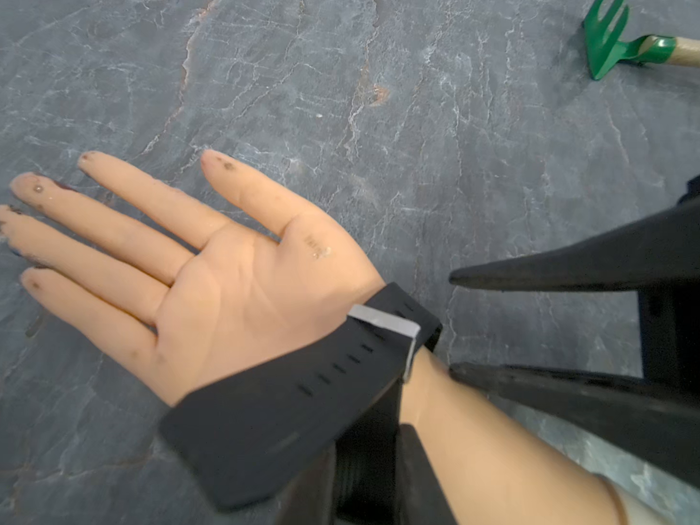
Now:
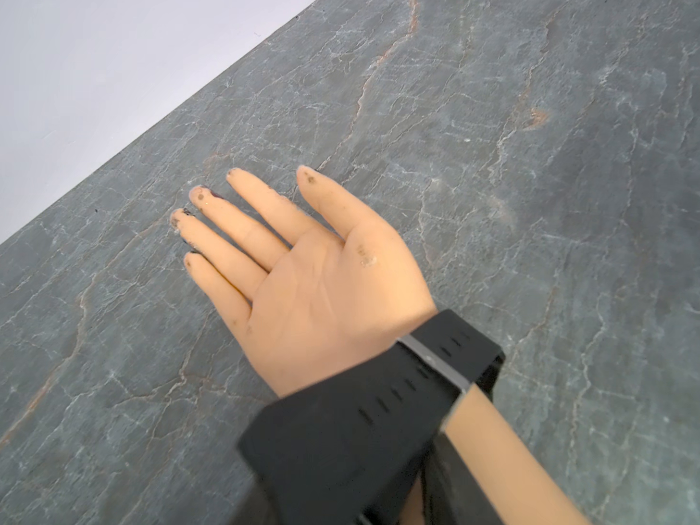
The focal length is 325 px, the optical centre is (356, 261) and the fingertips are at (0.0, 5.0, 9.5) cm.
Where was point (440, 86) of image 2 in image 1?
[281, 54]
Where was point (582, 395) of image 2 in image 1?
[451, 345]
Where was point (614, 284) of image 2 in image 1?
[460, 244]
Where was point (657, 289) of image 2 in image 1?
[488, 244]
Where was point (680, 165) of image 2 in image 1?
[489, 138]
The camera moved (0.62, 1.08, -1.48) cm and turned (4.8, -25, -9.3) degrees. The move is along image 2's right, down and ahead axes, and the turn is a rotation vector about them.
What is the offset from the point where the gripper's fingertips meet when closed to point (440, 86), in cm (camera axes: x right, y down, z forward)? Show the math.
Same point in image 1: (281, 54)
Lens distortion: small, but non-square pixels can throw off triangulation
Depth by eye ≈ 25.7 cm
Right of the camera ≈ 6.7 cm
Down from the camera ≈ -13.0 cm
From the fingertips = (right, down, depth) − fingertips = (6.7, -13.0, 25.7) − (0.0, 5.0, 9.5) = (6.7, -18.0, 16.2) cm
Is that point where the fingertips would close? no
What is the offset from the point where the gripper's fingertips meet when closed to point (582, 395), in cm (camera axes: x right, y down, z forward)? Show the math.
Same point in image 1: (451, 345)
Lens distortion: small
Without the rotation = (451, 345) rotated by (-4.8, 25, 9.3) degrees = (623, 435)
Shift in x = 623 − 582 = 41 px
Pixels from centre = 623 − 356 = 267 px
Depth = (focal length × move right − pixels from centre × move ahead) ÷ shift = (325 × 0.62 − 267 × (-1.48)) ÷ 41 = (201.5 − (-395.16)) ÷ 41 = 596.66 ÷ 41 = 14.6 cm
Right of the camera ≈ 10.2 cm
Down from the camera ≈ 5.7 cm
From the fingertips = (right, down, depth) − fingertips = (10.2, 5.7, 14.6) − (0.0, 5.0, 9.5) = (10.2, 0.7, 5.1) cm
Is that point where the fingertips would close? no
